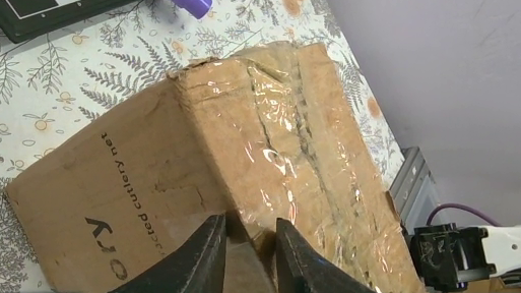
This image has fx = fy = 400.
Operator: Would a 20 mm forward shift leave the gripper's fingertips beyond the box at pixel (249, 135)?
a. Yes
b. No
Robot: b
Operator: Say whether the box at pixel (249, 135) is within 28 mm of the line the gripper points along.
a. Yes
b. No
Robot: a
